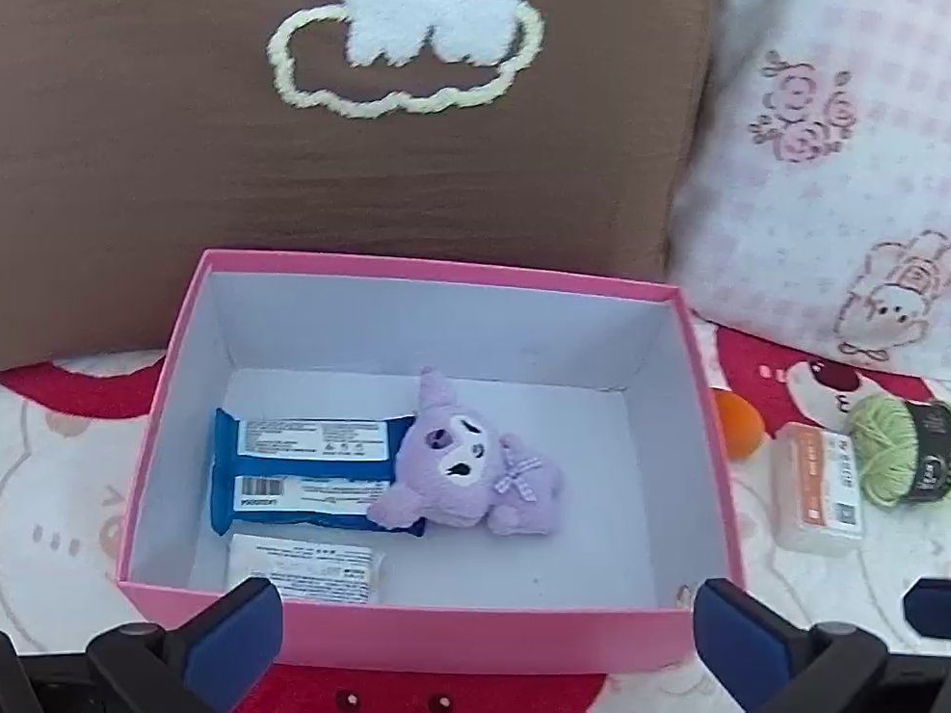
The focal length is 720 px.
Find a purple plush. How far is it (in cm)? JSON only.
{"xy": [461, 471], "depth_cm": 40.5}
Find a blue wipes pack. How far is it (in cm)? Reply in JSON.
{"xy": [283, 471], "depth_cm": 40.7}
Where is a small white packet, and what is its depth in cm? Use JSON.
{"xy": [305, 571], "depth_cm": 37.7}
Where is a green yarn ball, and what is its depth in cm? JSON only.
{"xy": [884, 432], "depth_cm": 45.5}
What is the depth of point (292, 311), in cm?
42.6
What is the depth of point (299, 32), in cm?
35.7
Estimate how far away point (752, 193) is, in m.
0.464
